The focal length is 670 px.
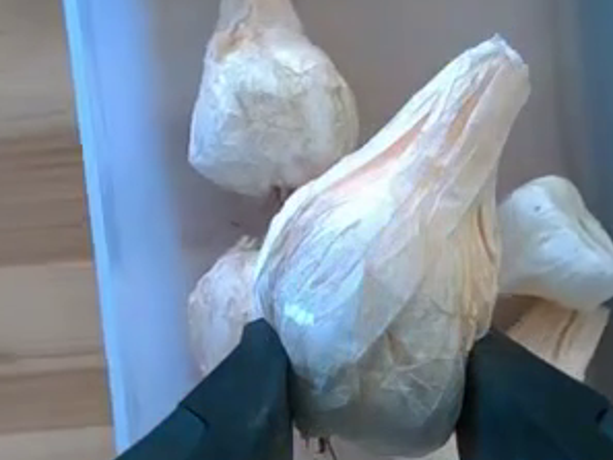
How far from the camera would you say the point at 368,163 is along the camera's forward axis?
10.1 cm

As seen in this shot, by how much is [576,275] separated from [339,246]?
86 mm

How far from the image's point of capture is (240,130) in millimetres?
146

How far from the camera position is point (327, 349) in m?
0.091

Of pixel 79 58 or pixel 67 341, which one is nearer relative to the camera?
pixel 79 58

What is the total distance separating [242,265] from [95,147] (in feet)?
0.157

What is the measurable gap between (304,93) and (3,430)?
0.117m

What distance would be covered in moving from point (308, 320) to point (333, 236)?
1.3 centimetres

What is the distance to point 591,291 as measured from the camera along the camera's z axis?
0.159m

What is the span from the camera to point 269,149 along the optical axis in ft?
0.484

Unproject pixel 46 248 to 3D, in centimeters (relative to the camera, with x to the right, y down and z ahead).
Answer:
(-6.8, 0.5, 17.6)

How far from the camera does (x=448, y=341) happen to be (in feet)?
0.303

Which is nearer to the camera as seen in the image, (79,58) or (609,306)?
(79,58)

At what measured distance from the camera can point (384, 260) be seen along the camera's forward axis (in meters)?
0.092

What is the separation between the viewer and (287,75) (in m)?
0.147

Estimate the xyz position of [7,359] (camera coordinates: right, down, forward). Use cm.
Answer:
(-7.8, 3.4, 17.5)

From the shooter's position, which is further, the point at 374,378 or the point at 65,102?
the point at 65,102
